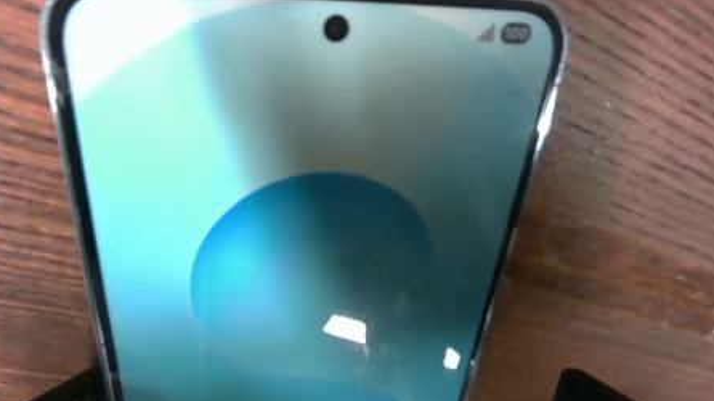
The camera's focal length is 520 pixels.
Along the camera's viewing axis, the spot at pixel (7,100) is 0.067 m out.
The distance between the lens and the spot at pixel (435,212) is 0.082 m.
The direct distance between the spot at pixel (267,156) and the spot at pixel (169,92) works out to 0.015 m.
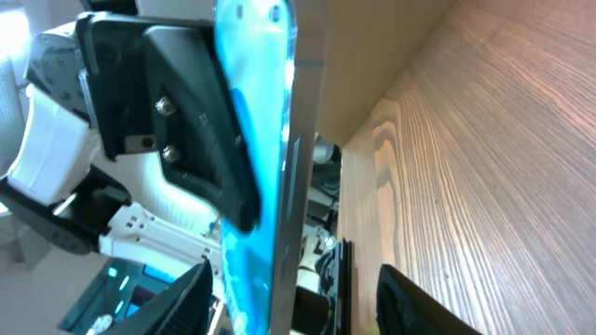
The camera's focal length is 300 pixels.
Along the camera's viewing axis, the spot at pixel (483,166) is 0.341 m out.
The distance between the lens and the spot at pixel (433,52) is 0.617 m.
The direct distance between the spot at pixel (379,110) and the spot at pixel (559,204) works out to 0.546 m.
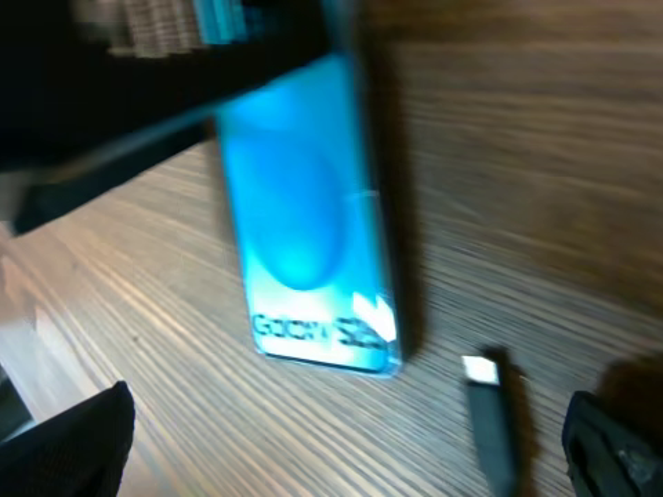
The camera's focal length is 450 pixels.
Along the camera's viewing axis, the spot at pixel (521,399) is 0.108 m out.
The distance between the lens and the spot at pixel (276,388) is 0.180 m.
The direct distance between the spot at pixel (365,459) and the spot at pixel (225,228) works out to 0.104 m.
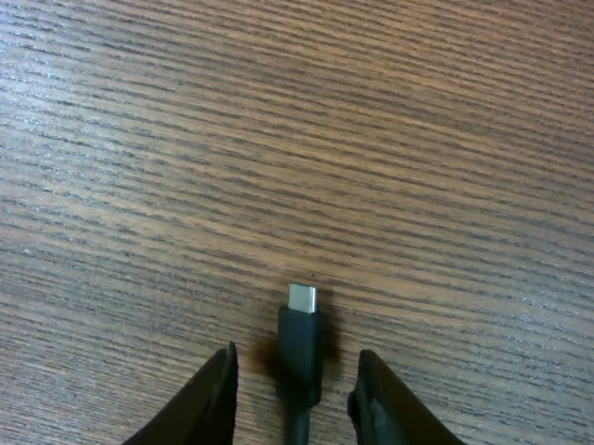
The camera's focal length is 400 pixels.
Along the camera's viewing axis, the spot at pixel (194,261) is 0.105 m out.
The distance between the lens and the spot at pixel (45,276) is 0.105 m.
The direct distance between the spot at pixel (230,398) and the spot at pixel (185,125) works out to 0.068 m.
